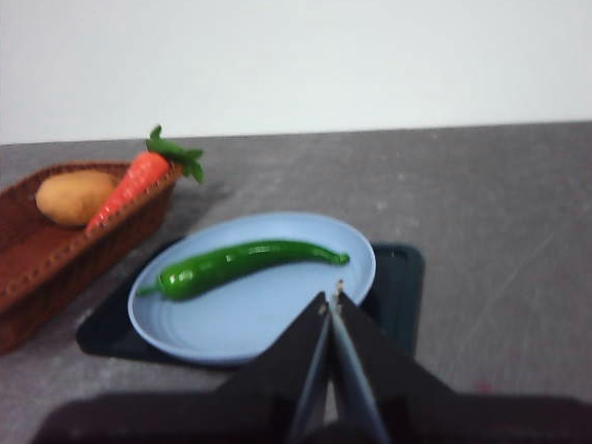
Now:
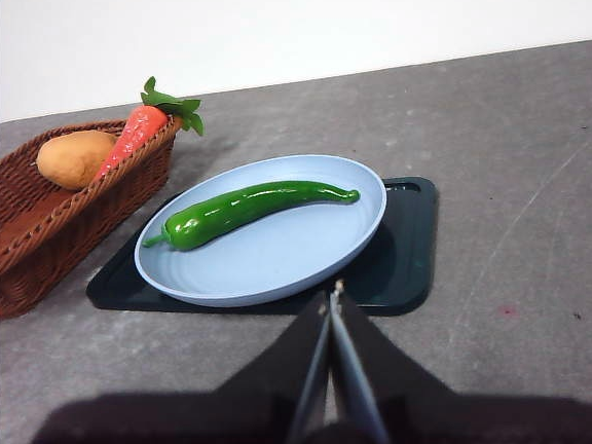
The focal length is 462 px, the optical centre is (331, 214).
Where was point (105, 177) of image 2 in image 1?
[105, 222]
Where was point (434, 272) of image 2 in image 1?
[416, 343]
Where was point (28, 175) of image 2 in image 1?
[25, 208]
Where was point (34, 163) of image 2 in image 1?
[32, 198]
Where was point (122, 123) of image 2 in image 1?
[124, 166]
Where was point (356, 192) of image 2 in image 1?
[346, 256]
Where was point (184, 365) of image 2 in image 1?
hidden
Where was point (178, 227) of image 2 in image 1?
[172, 278]
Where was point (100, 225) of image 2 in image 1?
[94, 267]
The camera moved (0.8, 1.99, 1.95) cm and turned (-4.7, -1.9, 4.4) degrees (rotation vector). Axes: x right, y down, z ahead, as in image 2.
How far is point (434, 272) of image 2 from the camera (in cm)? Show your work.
In image 1: (416, 343)
Lens distortion: small
Without the rotation = (416, 343) rotated by (4.7, 1.9, -4.4) degrees = (438, 296)
Shift in y = 296 - 272 = 24 px
Pixels from centre = 296 - 214 = 82 px
Depth = (focal length * move down - pixels from centre * move ahead) / shift = (462 * 1.99 - 82 * 1.95) / 24 = (919.38 - 159.9) / 24 = 759.48 / 24 = 31.6 cm
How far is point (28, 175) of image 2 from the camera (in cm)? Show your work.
In image 1: (25, 208)
Lens distortion: small
Without the rotation = (25, 208) rotated by (4.7, 1.9, -4.4) degrees = (45, 193)
Shift in y = 193 - 175 = 18 px
Pixels from centre = 193 - 214 = -21 px
Depth = (focal length * move down - pixels from centre * move ahead) / shift = (462 * 1.99 - (-21) * 1.95) / 18 = (919.38 - (-40.95)) / 18 = 960.33 / 18 = 53.4 cm
